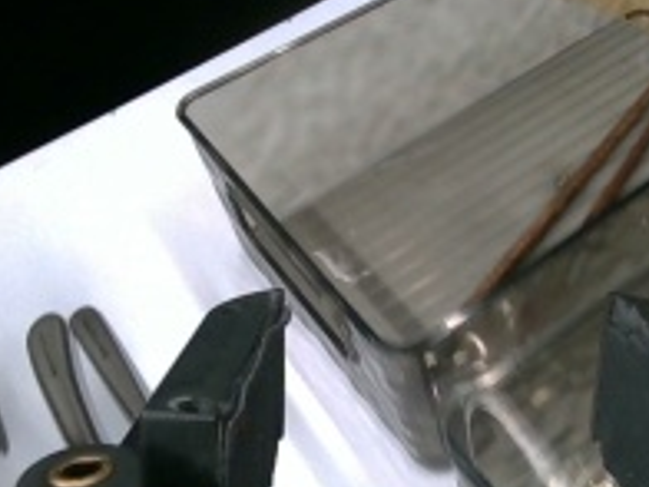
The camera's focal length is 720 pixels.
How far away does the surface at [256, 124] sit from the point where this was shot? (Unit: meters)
That's 0.309 meters.
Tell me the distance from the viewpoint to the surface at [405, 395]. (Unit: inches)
Approximately 7.9 inches.
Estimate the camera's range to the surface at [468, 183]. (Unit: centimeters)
It's about 32.6 centimeters away.
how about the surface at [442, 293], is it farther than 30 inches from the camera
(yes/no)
no
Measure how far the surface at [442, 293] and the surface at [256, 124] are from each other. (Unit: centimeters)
I'd say 10.5 centimeters.
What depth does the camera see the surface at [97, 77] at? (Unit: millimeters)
Depth: 608 millimeters.
